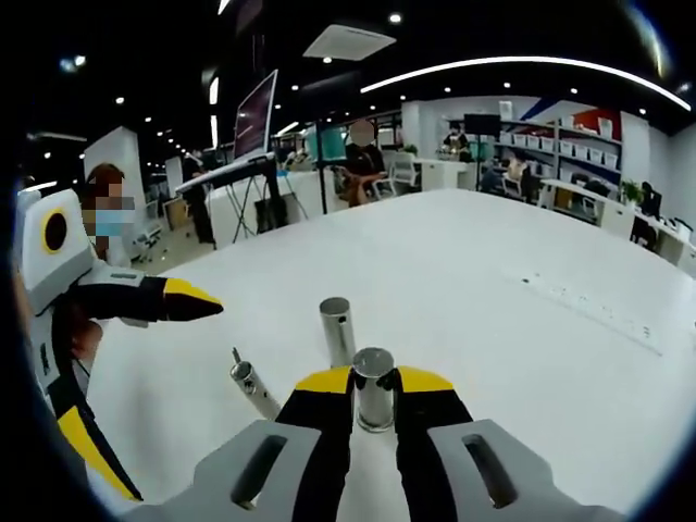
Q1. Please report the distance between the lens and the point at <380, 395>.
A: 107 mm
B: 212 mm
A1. A

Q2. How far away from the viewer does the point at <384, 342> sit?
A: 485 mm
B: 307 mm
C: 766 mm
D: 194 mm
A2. D

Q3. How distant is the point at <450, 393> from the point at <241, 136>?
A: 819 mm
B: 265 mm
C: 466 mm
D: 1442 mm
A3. A

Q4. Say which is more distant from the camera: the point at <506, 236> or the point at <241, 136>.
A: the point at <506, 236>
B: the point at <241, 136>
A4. B

